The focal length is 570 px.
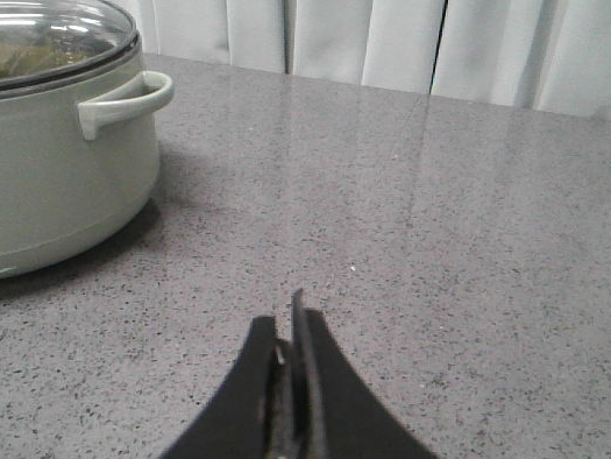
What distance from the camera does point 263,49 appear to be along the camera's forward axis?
0.783 m

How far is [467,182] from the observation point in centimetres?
54.4

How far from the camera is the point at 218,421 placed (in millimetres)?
77

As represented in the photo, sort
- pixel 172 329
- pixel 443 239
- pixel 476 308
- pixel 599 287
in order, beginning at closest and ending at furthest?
pixel 172 329
pixel 476 308
pixel 599 287
pixel 443 239

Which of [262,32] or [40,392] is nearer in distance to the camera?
[40,392]

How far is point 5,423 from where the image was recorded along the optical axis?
294mm

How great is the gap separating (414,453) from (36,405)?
0.288 meters

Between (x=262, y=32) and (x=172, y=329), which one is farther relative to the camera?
(x=262, y=32)

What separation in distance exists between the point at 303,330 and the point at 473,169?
0.495 m

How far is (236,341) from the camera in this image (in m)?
0.351

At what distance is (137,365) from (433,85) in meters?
0.552

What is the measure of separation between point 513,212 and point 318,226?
0.172 metres

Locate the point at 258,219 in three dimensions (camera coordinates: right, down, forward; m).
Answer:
(-0.038, -0.008, 0.467)

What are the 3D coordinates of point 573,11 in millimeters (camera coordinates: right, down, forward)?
(298, -244, 648)

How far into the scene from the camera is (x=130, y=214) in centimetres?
41.5

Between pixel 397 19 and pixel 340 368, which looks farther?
pixel 397 19

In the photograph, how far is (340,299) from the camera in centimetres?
38.8

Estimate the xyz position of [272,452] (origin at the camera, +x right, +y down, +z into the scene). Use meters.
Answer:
(-0.004, 0.027, 0.072)

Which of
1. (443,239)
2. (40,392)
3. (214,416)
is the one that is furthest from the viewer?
(443,239)

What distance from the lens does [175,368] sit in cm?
33.0

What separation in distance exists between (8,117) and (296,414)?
28.4cm

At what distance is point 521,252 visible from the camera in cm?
44.9

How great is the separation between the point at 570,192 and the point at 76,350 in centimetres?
43.8
